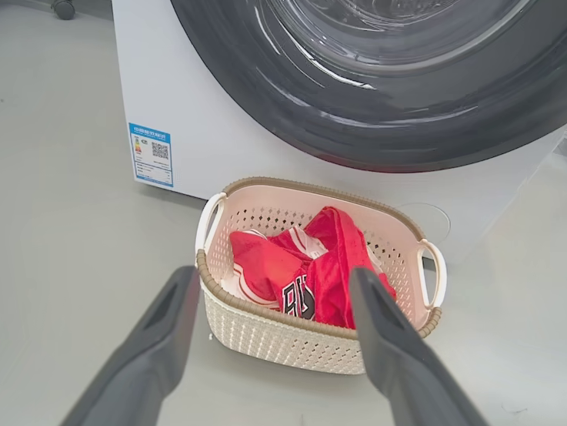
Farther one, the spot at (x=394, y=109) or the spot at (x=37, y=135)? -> the spot at (x=37, y=135)
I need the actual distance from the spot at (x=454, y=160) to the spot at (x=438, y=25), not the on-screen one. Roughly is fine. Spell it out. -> one hundred fifty-seven millimetres
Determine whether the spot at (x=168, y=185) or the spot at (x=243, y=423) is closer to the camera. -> the spot at (x=243, y=423)
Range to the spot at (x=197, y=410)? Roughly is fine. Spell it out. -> four hundred eleven millimetres
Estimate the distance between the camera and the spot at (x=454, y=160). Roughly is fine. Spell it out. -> four hundred seventy millimetres
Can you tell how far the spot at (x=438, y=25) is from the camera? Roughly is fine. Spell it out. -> four hundred forty-five millimetres
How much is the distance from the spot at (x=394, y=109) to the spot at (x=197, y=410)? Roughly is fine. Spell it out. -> four hundred twenty-three millimetres
